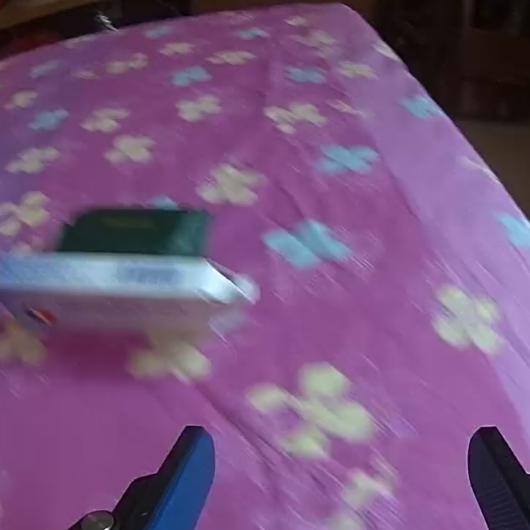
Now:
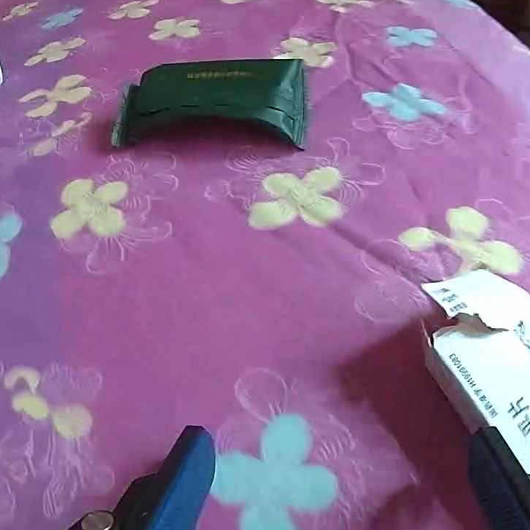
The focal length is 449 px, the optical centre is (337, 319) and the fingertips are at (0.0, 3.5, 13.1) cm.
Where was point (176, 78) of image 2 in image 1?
[97, 223]
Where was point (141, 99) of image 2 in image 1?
[69, 239]
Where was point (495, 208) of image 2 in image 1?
[362, 366]
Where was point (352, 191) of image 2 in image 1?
[221, 346]
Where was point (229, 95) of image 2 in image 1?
[131, 245]
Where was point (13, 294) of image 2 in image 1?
out of view
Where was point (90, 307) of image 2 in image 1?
[9, 423]
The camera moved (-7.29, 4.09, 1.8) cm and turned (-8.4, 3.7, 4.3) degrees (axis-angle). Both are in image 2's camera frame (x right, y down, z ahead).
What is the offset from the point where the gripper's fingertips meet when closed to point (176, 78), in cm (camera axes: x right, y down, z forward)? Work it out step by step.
In image 1: (97, 223)
Lens distortion: too large to triangulate
Estimated depth ≈ 17.6 cm
Right of the camera ≈ -7.4 cm
Down from the camera ≈ -11.1 cm
Offset = (right, down, depth) - fingertips = (-7.4, -11.1, 17.6) - (0.0, 3.5, 13.1) = (-7.4, -14.6, 4.5) cm
Would the fingertips close on that exact spot? no
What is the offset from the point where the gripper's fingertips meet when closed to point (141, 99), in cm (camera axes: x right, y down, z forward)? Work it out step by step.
In image 1: (69, 239)
Lens distortion: too large to triangulate
Estimated depth ≈ 17.2 cm
Right of the camera ≈ -8.9 cm
Down from the camera ≈ -10.0 cm
Offset = (right, down, depth) - fingertips = (-8.9, -10.0, 17.2) - (0.0, 3.5, 13.1) = (-8.9, -13.5, 4.1) cm
Would the fingertips close on that exact spot? no
